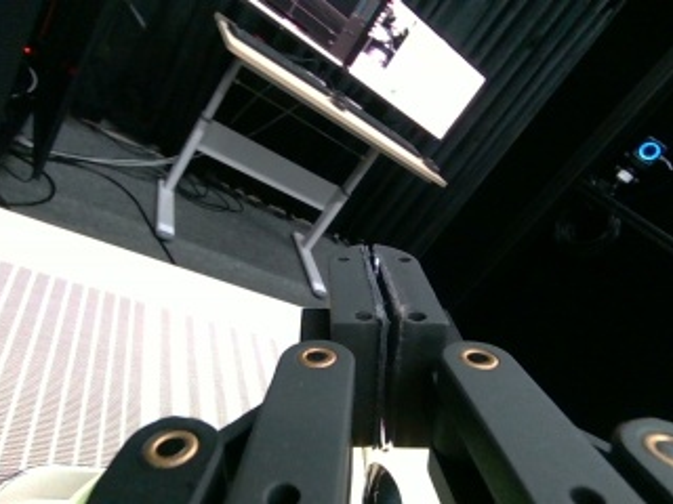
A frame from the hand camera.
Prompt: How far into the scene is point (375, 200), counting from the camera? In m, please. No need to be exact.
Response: Roughly 2.70 m from the viewpoint.

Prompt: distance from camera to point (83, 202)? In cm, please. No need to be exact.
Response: About 162 cm from the camera.

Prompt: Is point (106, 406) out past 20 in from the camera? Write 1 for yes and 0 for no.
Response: 0

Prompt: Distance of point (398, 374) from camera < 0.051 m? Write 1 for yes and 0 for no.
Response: 0

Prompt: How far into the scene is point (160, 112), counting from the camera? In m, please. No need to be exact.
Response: 2.14 m, roughly.

